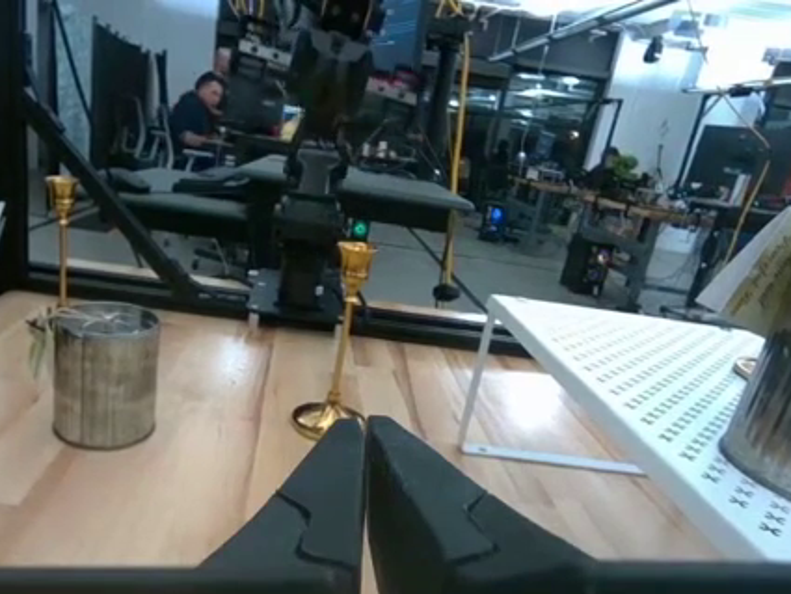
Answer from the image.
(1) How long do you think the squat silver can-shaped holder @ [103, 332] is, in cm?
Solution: 10.9 cm or so.
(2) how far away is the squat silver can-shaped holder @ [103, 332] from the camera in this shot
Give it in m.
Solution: Somewhere near 0.424 m.
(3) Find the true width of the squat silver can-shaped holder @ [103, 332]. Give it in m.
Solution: Close to 0.070 m.
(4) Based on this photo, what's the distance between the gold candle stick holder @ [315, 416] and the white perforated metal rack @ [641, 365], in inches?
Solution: Looks like 10.3 in.
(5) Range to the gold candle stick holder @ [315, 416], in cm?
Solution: It's 53.0 cm away.
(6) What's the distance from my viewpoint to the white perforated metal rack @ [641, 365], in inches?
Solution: I'd say 14.4 in.
